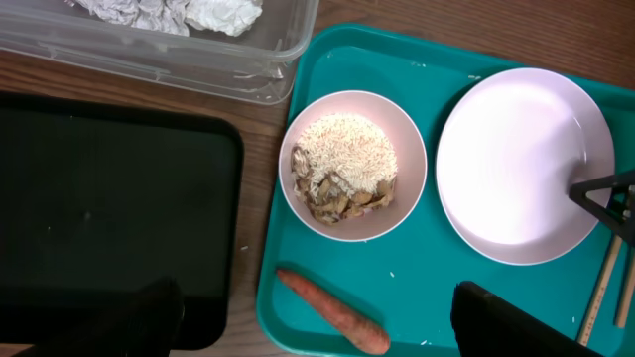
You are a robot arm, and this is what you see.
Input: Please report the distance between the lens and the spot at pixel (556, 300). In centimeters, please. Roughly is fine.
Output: 34 cm
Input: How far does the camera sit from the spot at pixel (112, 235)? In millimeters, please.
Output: 278 mm
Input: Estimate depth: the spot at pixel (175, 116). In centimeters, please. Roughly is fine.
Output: 28 cm
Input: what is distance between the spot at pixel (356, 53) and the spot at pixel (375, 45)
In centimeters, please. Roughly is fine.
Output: 2 cm
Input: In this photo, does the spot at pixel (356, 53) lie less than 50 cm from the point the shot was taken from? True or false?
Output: true
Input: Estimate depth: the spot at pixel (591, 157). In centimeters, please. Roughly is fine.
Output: 33 cm
